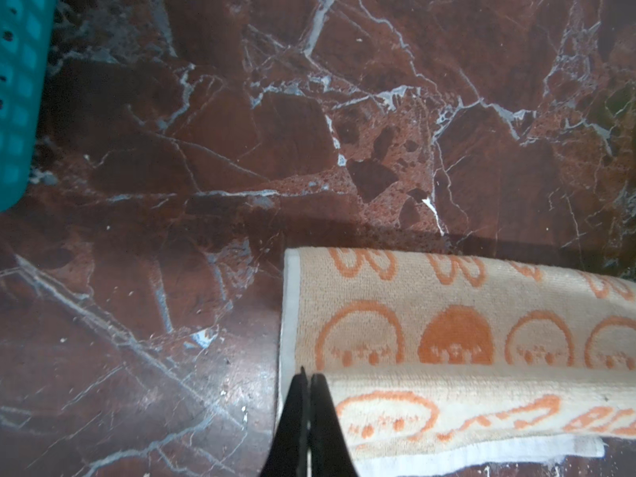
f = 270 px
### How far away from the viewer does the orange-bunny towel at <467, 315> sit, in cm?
15.4 centimetres or so.

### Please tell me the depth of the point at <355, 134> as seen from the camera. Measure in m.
0.155 metres, roughly.

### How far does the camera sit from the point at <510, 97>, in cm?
Its depth is about 18.0 centimetres.

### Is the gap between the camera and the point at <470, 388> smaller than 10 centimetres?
Nope.

